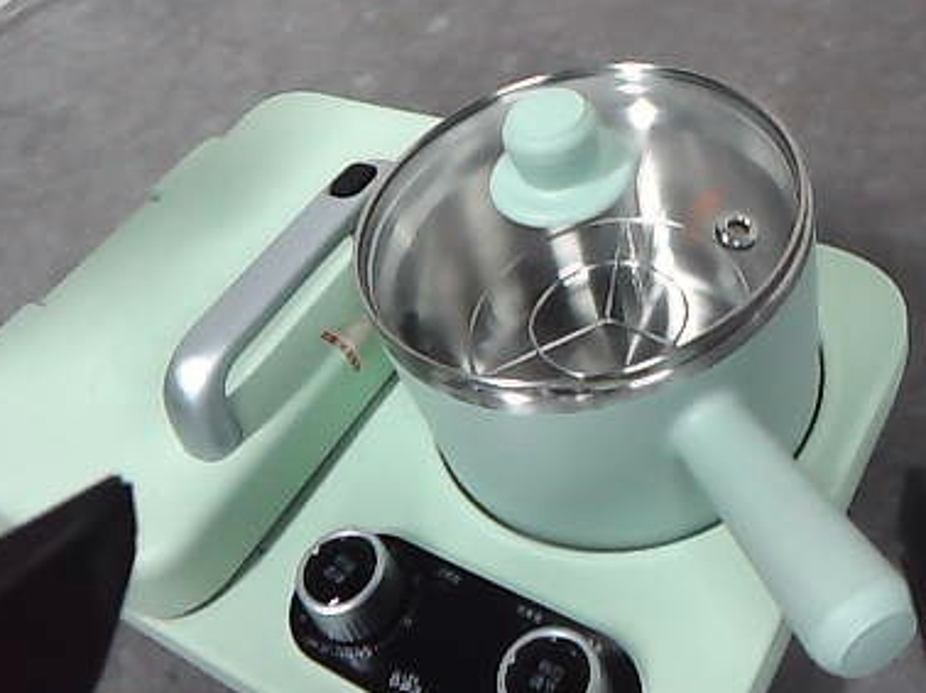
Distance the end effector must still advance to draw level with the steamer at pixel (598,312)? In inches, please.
Approx. 9.8 in.
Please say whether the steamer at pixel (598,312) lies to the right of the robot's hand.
yep
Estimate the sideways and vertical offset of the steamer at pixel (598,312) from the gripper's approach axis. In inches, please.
Right 1.1 in; down 3.6 in.
